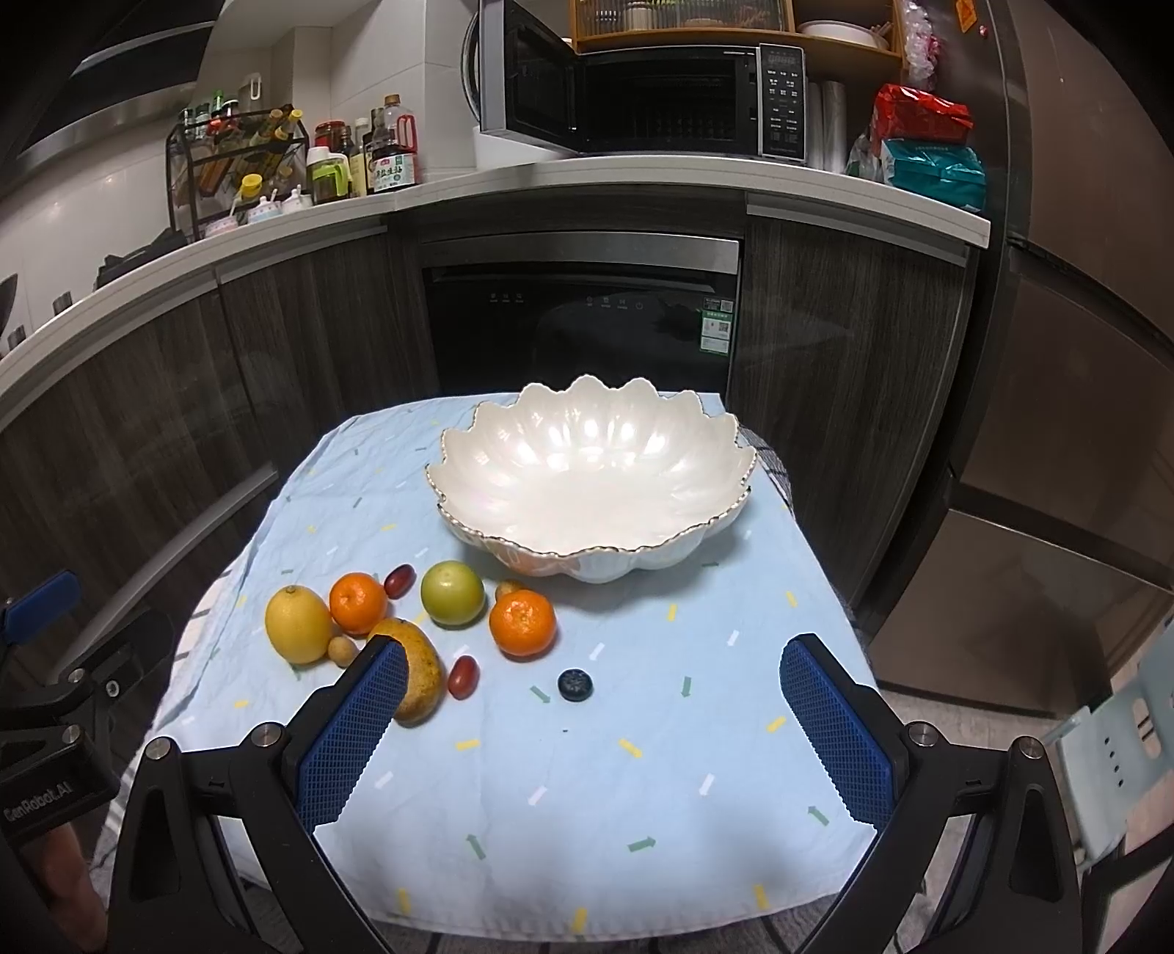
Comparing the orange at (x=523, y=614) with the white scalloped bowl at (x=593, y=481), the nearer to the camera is the orange.
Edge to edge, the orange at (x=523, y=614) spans 0.04 meters.
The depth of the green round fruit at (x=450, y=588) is 0.30 meters.
